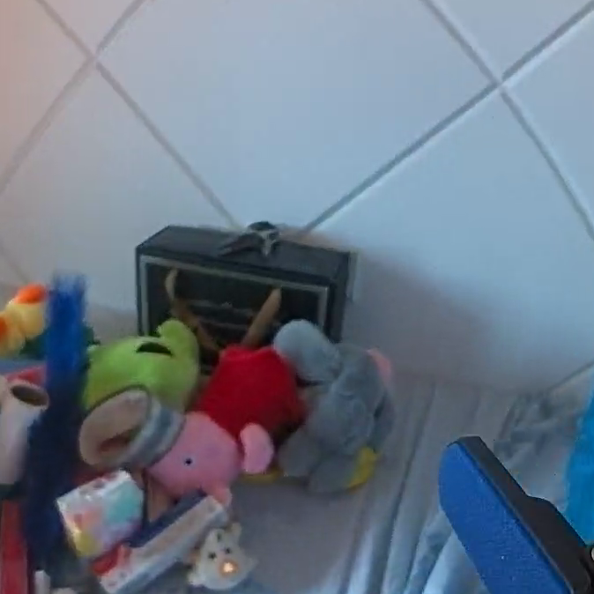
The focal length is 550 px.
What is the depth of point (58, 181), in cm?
85.3
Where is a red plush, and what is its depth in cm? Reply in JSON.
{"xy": [248, 389], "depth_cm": 53.8}
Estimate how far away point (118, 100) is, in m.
0.781
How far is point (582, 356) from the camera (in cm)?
70.3
